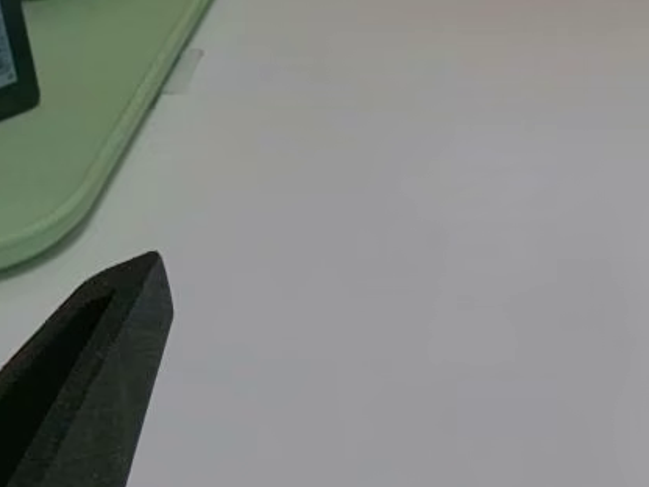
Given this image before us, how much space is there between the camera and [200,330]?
259 mm

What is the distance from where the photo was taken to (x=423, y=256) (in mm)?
280

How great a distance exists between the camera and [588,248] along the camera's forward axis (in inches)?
11.13

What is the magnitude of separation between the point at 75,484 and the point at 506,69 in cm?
29.7

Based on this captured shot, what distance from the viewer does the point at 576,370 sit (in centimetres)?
24.5

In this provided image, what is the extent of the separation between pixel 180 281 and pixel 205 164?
0.179 feet

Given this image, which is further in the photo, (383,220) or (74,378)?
(383,220)

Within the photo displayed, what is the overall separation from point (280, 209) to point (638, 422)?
12.0cm

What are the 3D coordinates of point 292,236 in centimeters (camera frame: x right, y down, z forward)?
(-0.8, -0.1, 28.8)

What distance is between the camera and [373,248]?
283mm

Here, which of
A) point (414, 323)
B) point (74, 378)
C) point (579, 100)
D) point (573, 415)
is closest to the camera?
point (74, 378)

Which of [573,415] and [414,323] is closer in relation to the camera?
[573,415]

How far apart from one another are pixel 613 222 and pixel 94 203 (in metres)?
0.15

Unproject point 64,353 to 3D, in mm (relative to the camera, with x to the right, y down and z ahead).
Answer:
(-25, 11, 101)

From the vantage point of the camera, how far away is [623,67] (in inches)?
14.38

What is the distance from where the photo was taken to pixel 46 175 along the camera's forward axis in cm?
30.8

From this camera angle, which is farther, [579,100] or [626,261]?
[579,100]

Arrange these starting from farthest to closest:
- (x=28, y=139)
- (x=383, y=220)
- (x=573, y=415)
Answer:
1. (x=28, y=139)
2. (x=383, y=220)
3. (x=573, y=415)

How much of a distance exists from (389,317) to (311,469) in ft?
0.17

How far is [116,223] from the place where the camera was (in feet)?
0.96

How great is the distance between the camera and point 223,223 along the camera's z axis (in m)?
0.29

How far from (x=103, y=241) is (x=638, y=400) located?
149 mm

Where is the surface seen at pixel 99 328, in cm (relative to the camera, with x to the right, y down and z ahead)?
(-2.2, 0.9, 10.4)
